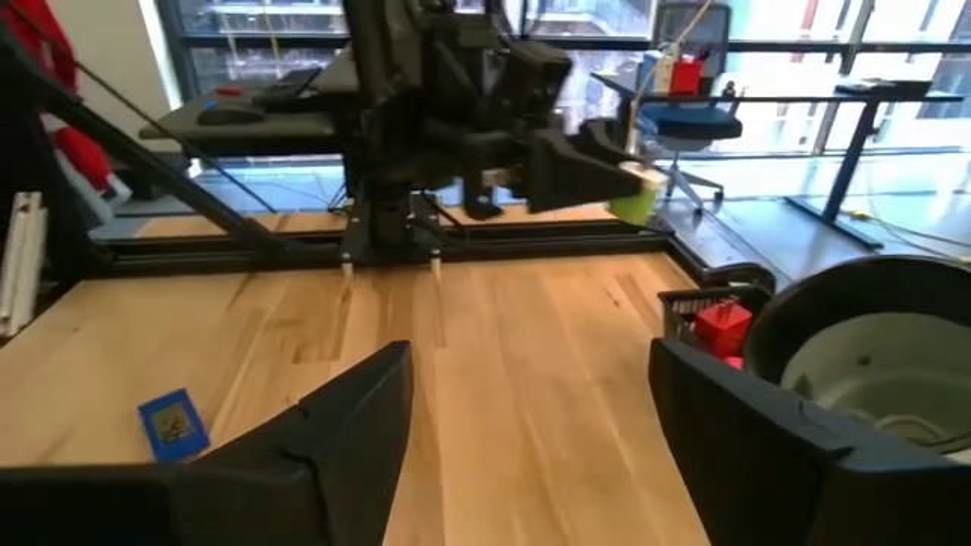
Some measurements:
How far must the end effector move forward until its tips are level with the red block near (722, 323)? About 28.0 cm
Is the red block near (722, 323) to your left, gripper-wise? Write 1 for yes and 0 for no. 0
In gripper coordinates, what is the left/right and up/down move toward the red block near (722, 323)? Right: 18.3 cm, down: 13.2 cm
